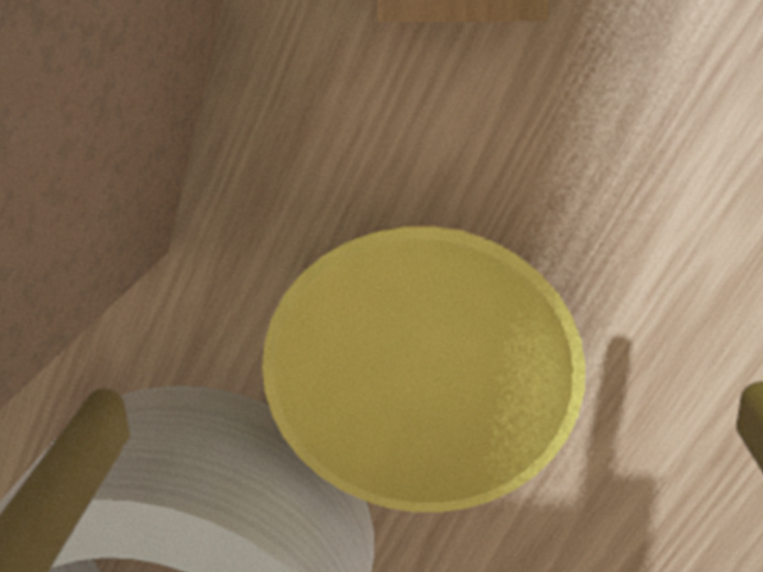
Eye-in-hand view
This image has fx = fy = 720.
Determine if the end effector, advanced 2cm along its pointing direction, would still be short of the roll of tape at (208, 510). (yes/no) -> yes
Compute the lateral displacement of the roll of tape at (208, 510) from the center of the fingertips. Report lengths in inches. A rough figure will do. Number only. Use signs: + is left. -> +2
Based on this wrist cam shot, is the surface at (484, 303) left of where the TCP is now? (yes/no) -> no
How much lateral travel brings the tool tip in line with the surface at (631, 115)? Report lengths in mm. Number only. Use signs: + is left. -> -51
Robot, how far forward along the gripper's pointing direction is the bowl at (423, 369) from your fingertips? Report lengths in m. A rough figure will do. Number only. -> 0.07
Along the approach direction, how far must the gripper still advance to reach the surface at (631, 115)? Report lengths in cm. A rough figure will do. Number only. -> 7
